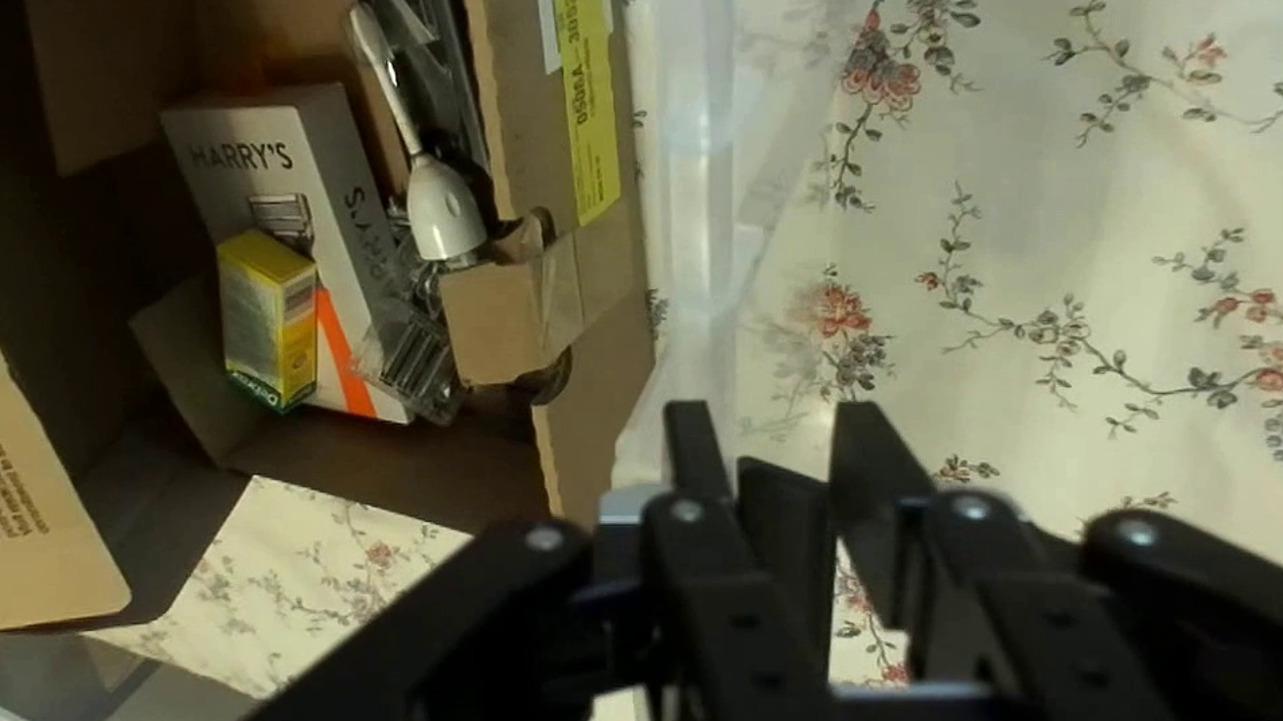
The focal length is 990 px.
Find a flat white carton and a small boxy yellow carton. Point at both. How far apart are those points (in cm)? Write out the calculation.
Flat white carton: pixel (250, 156), depth ≈ 51.9 cm
Small boxy yellow carton: pixel (262, 316), depth ≈ 54.1 cm
Offset in the image plane ≈ 8.4 cm
Depth offset = 54.1 - 51.9 = 2.2 cm
Straight-line distance = √(offset in the image plane² + depth offset²) = √(8.4² + 2.2²) = 8.7 cm
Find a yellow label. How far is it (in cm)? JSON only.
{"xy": [589, 109], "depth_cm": 42.7}
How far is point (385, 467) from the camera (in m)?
0.565
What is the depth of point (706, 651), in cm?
9.2
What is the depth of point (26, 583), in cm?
43.8
